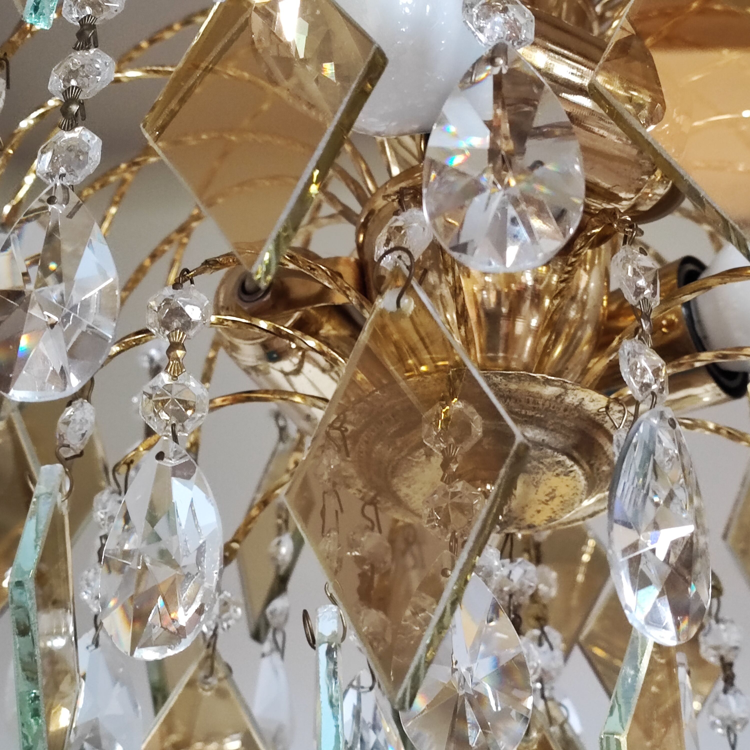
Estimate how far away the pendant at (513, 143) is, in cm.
14.1
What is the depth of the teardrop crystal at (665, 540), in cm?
14.9
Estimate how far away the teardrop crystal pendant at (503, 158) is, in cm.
14.1
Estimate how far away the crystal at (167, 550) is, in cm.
15.6
